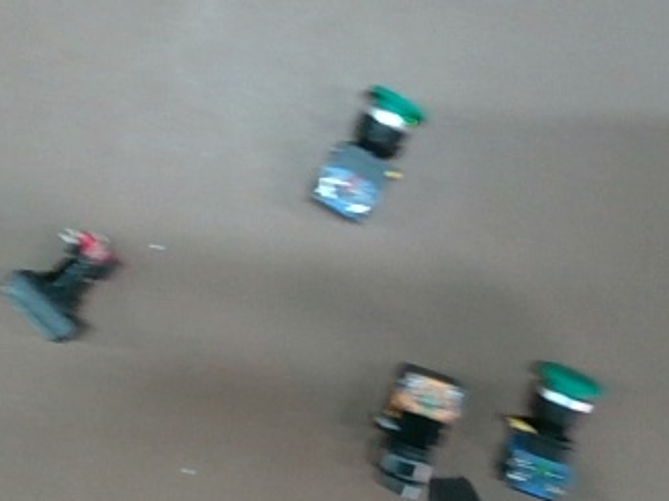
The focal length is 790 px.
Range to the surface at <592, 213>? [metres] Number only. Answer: 0.512
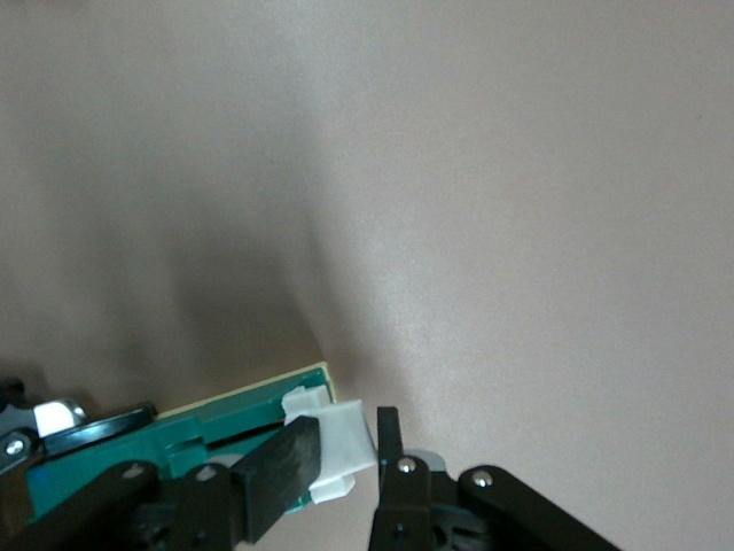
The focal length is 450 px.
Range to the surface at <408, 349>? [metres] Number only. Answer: 0.211
